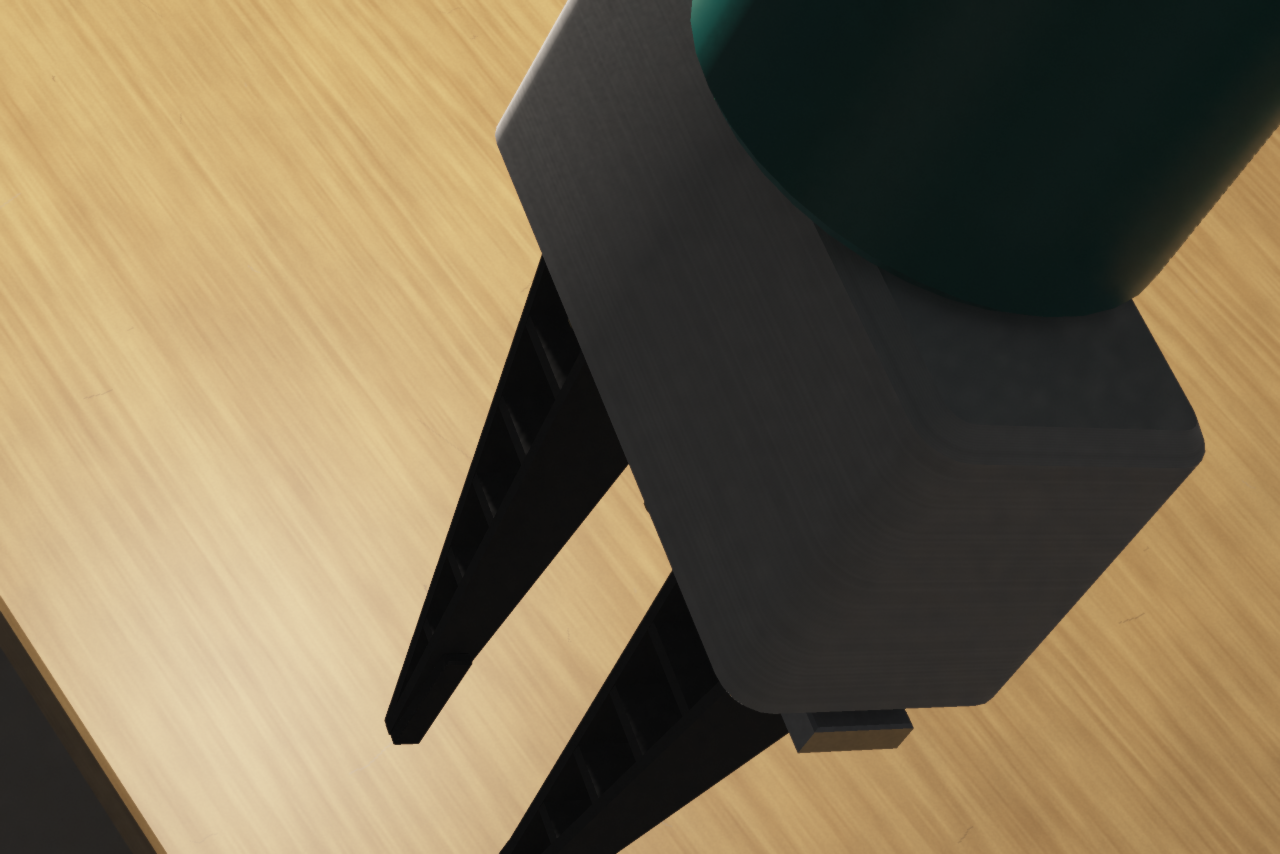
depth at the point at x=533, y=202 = 42.6 centimeters
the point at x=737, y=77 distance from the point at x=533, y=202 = 7.3 centimeters
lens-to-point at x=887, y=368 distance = 35.3 centimeters
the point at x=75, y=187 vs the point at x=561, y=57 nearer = The point at x=561, y=57
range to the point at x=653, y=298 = 39.8 centimeters
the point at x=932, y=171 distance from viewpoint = 34.6 centimeters
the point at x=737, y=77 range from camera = 35.9 centimeters
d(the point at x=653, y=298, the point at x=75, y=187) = 57.4 centimeters
